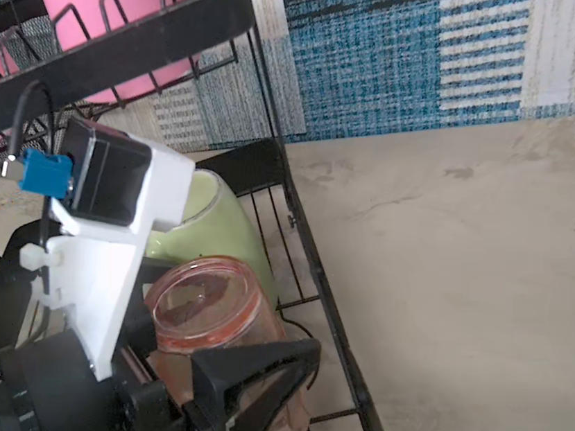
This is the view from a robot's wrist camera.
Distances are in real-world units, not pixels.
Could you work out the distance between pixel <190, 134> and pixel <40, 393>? 496 mm
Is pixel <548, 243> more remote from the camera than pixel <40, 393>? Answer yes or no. yes
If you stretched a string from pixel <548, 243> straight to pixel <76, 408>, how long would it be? 351 mm
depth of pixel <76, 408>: 172 mm
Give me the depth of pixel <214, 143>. 631 mm
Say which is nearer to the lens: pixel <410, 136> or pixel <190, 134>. pixel <410, 136>
